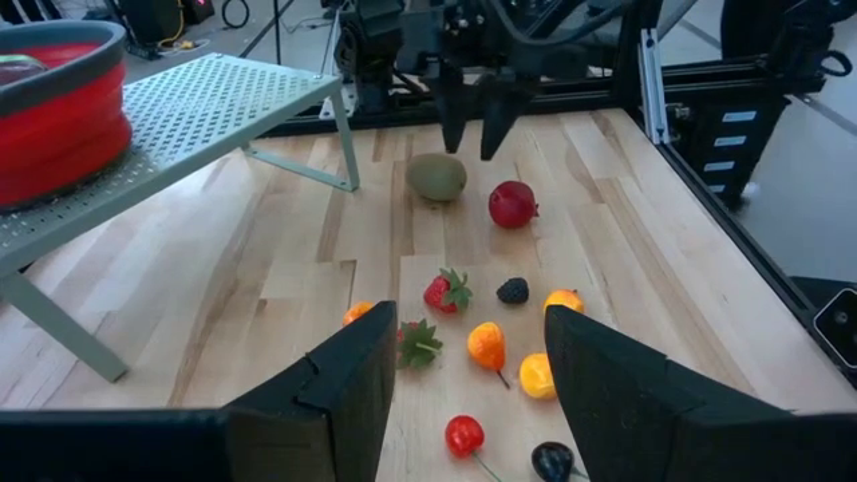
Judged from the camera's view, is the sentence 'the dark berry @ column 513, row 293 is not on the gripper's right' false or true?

false

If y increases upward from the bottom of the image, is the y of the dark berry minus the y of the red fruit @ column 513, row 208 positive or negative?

negative

